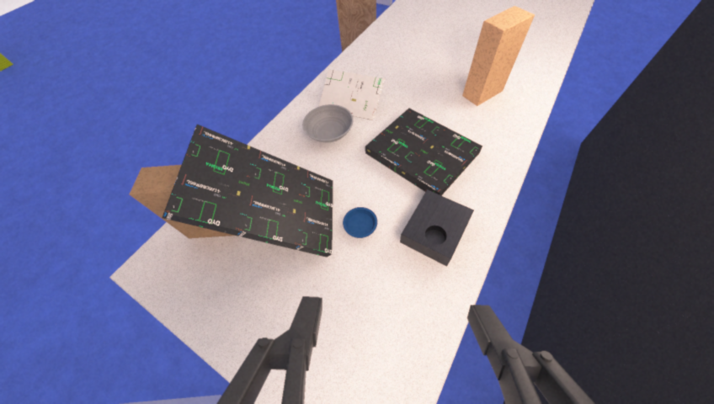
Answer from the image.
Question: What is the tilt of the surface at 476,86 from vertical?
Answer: 0 deg

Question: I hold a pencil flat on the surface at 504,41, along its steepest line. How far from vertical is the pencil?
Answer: 1 deg

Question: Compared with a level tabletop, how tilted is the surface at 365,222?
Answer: 0 deg

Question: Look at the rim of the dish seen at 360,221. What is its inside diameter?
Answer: 2 inches

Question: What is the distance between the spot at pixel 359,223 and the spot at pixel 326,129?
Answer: 9 inches

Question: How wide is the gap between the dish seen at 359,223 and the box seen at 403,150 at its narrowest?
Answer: 4 inches

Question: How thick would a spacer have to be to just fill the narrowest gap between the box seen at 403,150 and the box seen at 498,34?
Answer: 4 inches

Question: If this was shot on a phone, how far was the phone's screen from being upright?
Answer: 58 deg

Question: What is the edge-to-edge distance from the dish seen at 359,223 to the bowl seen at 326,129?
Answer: 6 inches

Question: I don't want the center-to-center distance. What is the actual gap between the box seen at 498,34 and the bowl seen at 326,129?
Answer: 10 inches

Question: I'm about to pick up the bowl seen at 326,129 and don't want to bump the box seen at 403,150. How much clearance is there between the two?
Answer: 2 inches

